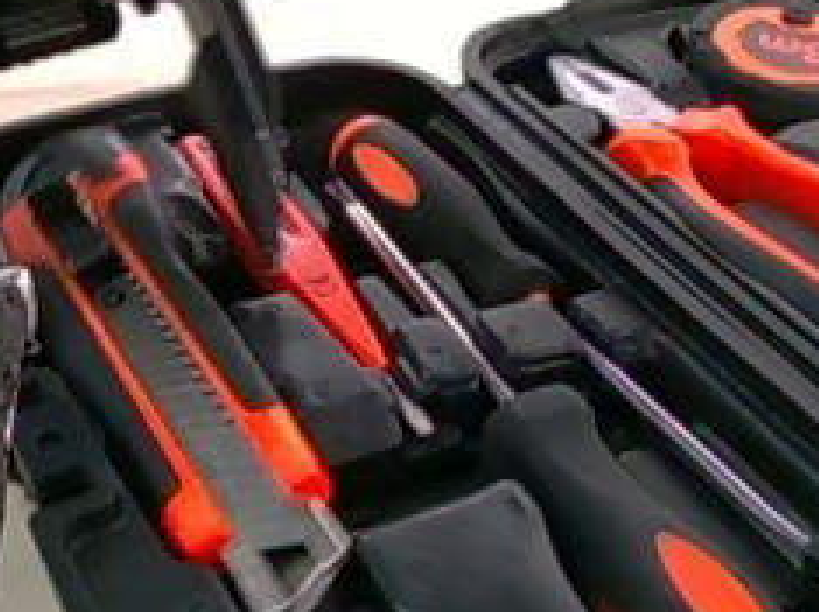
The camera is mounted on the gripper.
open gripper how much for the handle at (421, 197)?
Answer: About 2.1cm across.
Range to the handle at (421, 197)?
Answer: I'd estimate 33.0cm.
